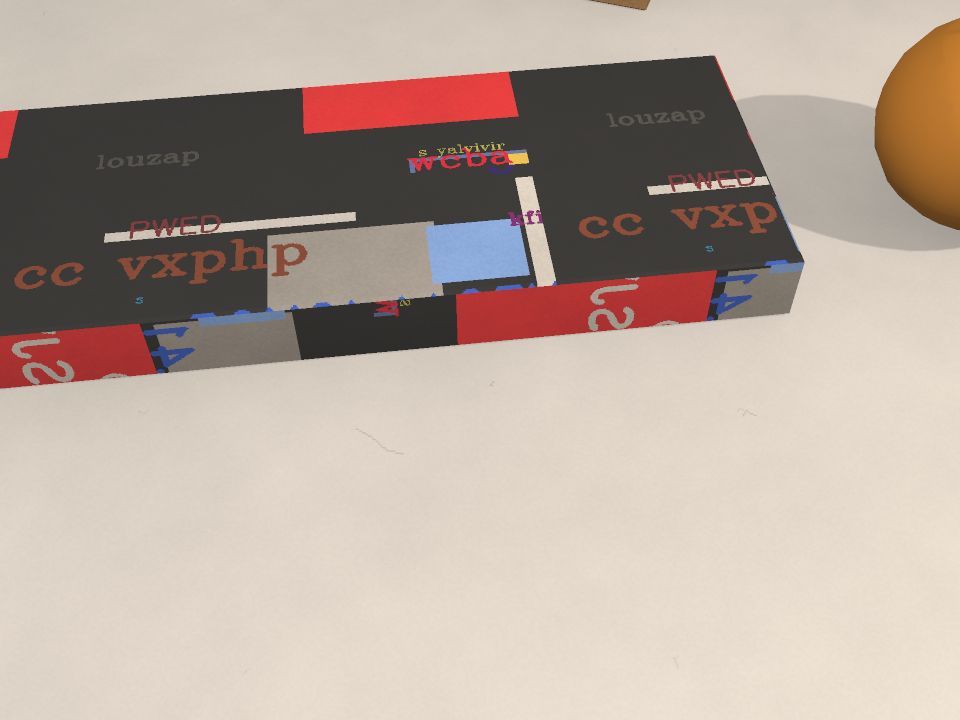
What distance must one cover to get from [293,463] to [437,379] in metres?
0.042

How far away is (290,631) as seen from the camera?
0.239m

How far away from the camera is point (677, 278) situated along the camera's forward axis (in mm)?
281

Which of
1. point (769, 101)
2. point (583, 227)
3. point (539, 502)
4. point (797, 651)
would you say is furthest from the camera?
point (769, 101)

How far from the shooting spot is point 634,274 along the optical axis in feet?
0.914

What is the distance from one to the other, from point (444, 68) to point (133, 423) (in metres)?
0.163

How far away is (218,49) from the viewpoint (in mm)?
377

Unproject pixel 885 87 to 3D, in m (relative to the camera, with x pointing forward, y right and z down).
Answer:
(0.306, 0.111, -0.074)

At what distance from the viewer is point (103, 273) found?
280 millimetres

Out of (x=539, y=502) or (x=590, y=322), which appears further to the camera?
(x=590, y=322)

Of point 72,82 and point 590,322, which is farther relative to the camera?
point 72,82

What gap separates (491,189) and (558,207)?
19mm

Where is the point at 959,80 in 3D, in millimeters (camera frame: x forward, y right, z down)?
(282, 121, -70)

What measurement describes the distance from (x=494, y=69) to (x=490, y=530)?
0.176 meters

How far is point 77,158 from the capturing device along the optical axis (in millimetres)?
309

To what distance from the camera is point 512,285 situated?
27.6 cm

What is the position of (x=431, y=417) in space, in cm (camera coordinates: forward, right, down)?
(27.6, -1.2, 1.4)

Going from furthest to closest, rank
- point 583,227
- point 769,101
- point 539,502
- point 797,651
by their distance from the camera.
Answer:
1. point 769,101
2. point 583,227
3. point 539,502
4. point 797,651

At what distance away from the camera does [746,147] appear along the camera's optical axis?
0.309 m

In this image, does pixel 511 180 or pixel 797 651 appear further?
pixel 511 180

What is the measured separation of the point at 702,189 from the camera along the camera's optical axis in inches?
11.74

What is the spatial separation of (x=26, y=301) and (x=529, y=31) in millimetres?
194

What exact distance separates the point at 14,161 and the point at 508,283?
0.470ft
